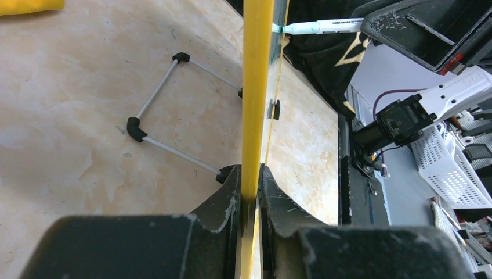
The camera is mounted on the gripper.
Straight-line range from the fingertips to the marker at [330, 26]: 5.3 inches.
